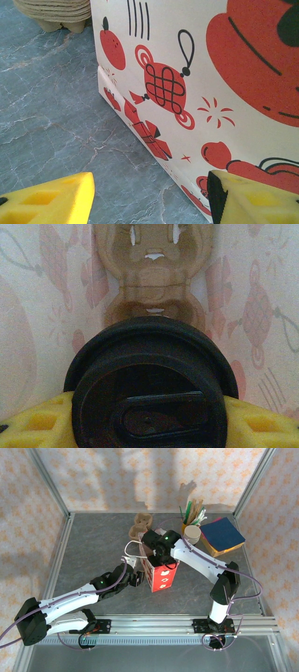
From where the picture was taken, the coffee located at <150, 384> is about 7.8 centimetres away.
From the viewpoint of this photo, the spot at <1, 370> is 7.6 centimetres away.
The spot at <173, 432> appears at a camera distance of 8.1 centimetres.
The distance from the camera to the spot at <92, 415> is 7.1 centimetres.
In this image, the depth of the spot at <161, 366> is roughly 7.4 centimetres.
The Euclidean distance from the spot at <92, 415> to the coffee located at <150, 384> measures 2.5 centimetres.
